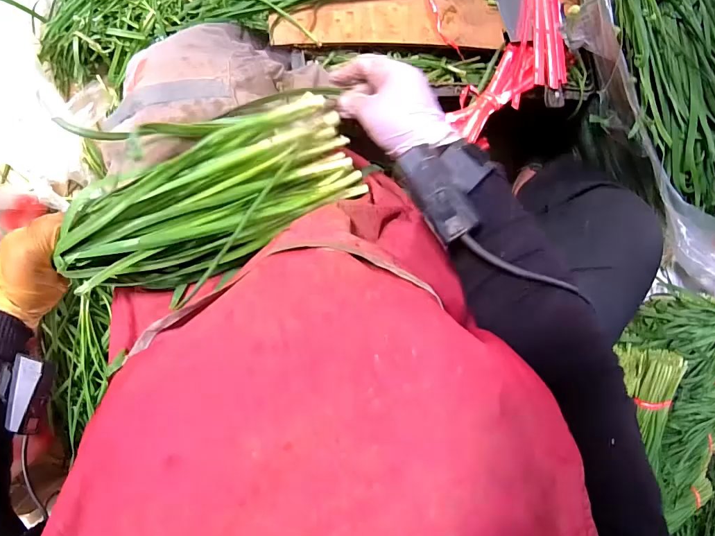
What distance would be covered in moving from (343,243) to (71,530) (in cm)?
24.2

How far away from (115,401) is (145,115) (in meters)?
0.257

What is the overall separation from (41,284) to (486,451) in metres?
0.353

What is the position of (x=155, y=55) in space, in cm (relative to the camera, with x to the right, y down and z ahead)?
(-19.4, -21.5, 35.7)

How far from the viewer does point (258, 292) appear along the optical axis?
0.258m

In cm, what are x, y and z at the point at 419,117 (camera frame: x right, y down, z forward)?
(5.5, -12.0, 33.5)

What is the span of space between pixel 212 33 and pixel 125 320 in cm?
32.4

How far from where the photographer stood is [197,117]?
0.340m

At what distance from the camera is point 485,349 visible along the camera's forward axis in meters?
0.214

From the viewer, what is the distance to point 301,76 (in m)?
0.424

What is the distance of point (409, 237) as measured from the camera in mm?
377

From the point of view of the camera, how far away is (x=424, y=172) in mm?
286

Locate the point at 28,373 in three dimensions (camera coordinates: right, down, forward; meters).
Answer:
(-0.254, 0.091, 0.260)

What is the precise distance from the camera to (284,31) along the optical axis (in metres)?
0.510

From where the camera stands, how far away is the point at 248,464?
170mm

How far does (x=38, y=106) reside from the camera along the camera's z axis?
601 millimetres
